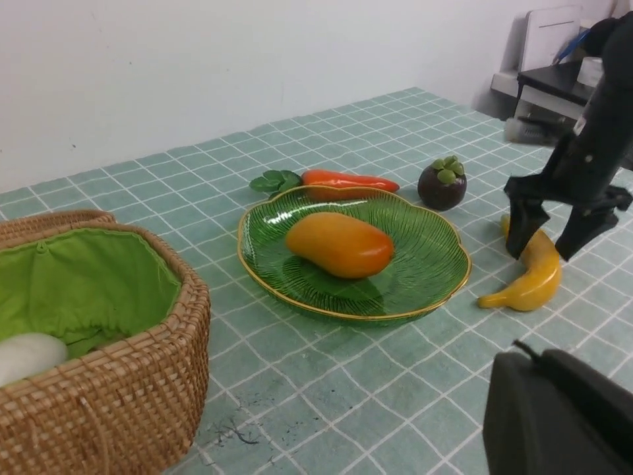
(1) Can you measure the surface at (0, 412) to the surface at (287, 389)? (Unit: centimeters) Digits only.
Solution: 22.9
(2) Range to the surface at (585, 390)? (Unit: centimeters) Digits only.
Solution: 10.0
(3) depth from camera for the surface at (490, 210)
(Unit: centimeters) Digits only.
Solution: 77.0
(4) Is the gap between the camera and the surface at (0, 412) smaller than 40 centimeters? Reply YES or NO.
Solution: YES
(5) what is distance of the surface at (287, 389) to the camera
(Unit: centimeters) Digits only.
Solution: 48.6
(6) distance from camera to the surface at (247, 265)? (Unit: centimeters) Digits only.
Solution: 60.5
